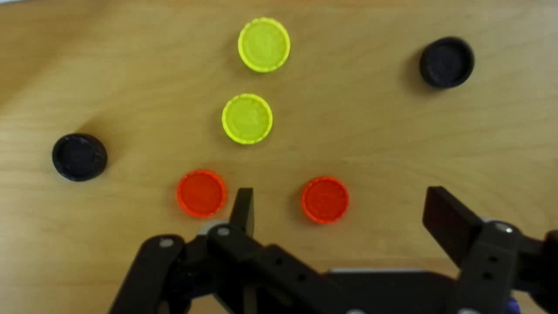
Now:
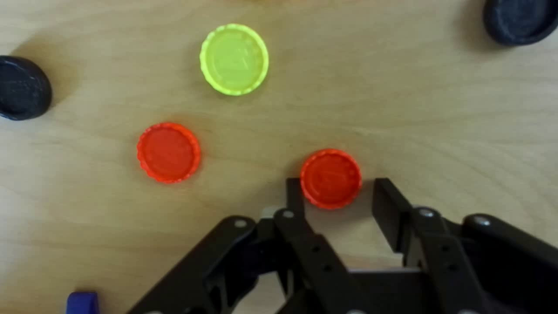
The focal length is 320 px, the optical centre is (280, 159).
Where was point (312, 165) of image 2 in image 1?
[310, 190]
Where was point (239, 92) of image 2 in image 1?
[252, 141]
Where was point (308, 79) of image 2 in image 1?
[302, 126]
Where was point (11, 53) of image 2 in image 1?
[76, 131]
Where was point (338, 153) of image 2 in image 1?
[329, 179]
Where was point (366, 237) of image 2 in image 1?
[363, 243]
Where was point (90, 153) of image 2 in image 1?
[138, 201]
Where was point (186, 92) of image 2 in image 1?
[212, 145]
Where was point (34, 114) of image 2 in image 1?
[93, 175]
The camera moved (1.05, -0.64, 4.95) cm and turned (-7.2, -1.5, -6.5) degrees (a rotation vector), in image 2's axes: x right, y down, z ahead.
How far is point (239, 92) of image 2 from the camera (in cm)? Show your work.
In image 1: (252, 141)
Lens distortion: small
With the camera's turn undone = (252, 141) rotated by (7.2, 1.5, 6.5) degrees = (265, 98)
Parallax in x = 265 - 239 = 26 px
Pixels from centre = 265 - 280 = -15 px
Depth = (focal length * move right - pixels from centre * move ahead) / parallax = (320 * 1.05 - (-15) * 4.95) / 26 = (336 - (-74.25)) / 26 = 410.25 / 26 = 15.8 cm
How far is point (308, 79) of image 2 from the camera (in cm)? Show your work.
In image 1: (302, 126)
Lens distortion: small
With the camera's turn undone = (302, 126) rotated by (7.2, 1.5, 6.5) degrees = (317, 88)
Parallax in x = 317 - 308 = 9 px, too small to triangulate
Estimated depth ≈ 15.8 cm
